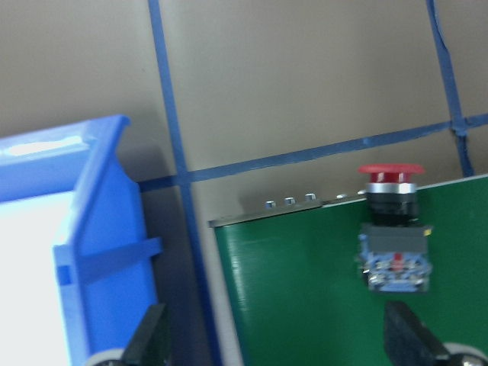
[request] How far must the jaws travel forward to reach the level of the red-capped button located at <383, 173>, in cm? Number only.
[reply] 9.0
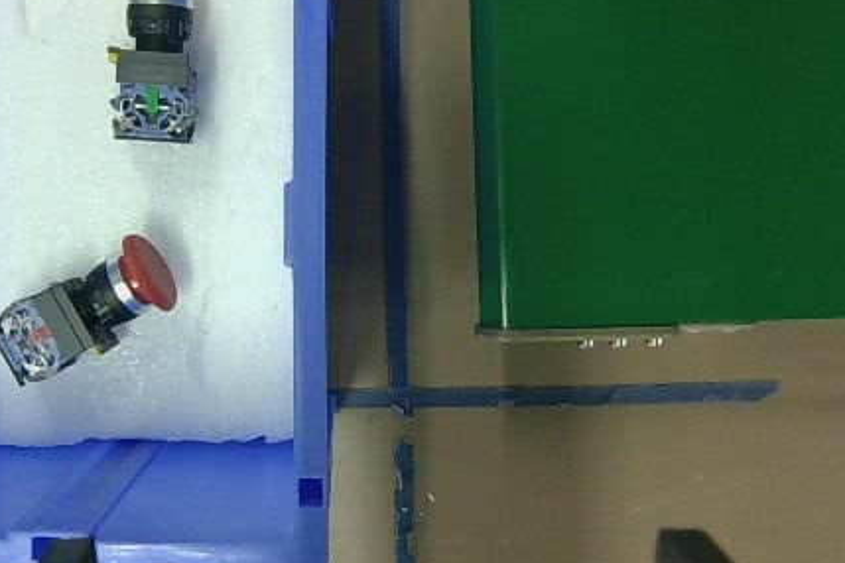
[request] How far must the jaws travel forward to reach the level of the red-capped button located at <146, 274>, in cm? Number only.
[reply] 24.2
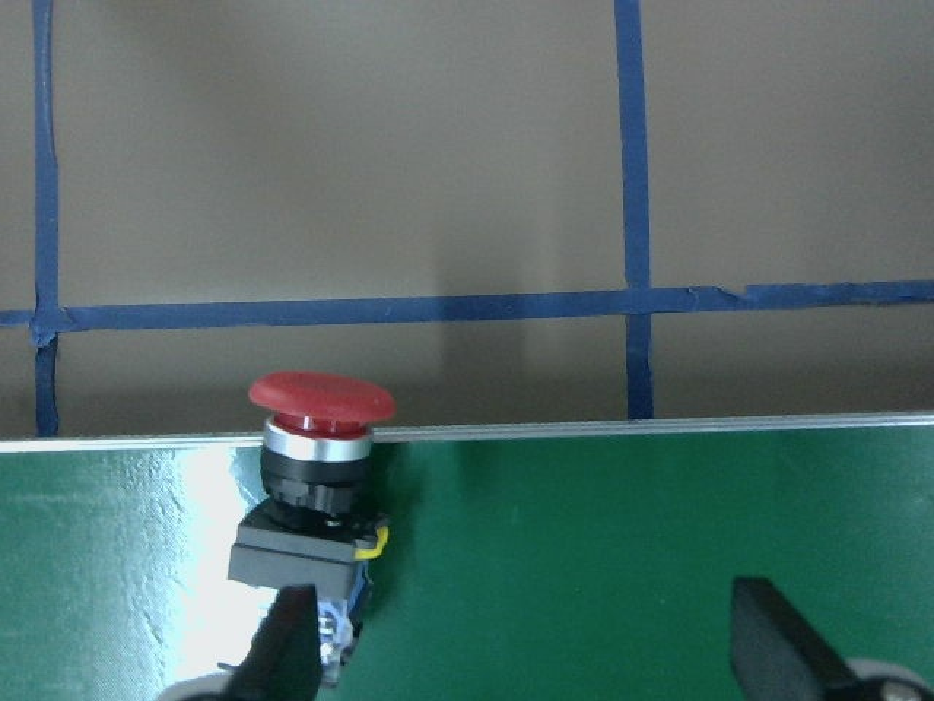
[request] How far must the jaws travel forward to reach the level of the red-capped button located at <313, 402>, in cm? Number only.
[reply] 3.8
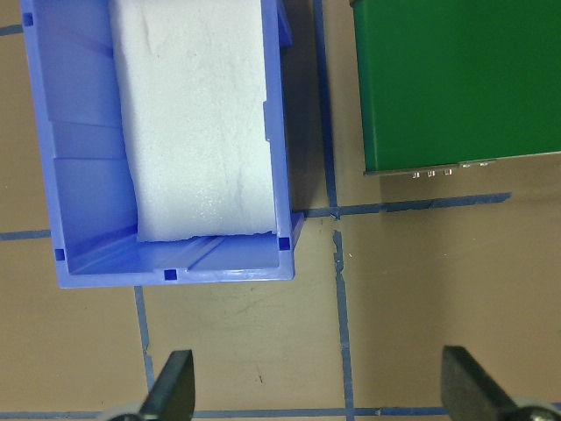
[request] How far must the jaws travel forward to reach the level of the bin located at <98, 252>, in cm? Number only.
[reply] 22.0
